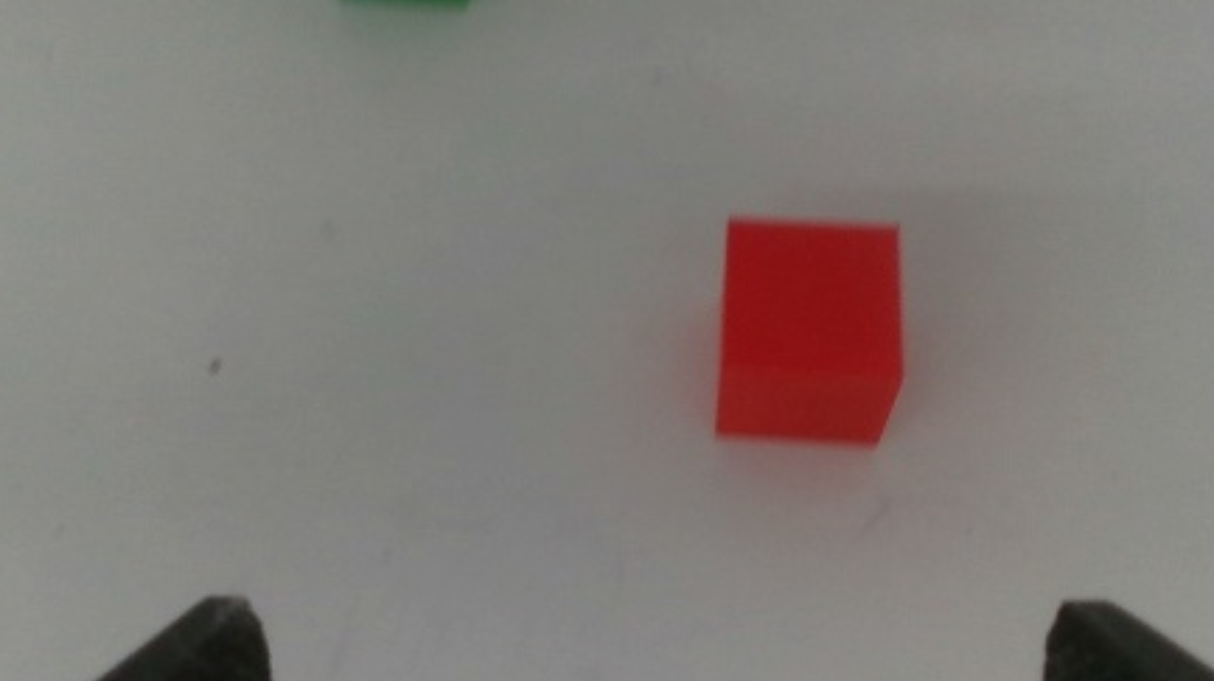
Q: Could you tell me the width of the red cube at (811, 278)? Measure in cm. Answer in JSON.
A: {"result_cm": 4.8}
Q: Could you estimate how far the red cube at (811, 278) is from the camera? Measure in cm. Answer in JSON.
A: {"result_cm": 35.9}
